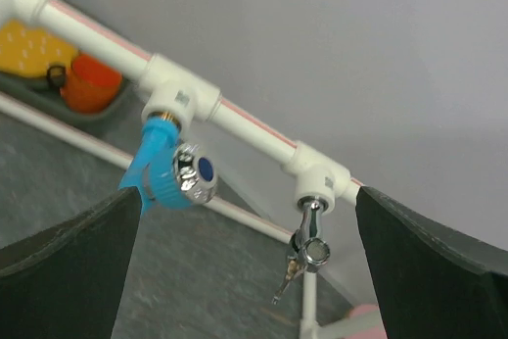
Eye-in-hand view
With respect to the gripper, is the blue faucet near (167, 171) located on the left or on the right? Tell me briefly.
Answer:
Left, that's it.
How long is a straight line from the fingertips to the chrome faucet near (305, 243)? Report lengths in cm. Tell me briefly.
Answer:
15.5 cm from the fingertips.
Going 2 cm along the direction the fingers point: short of the blue faucet near (167, 171) still?
Answer:
Yes.
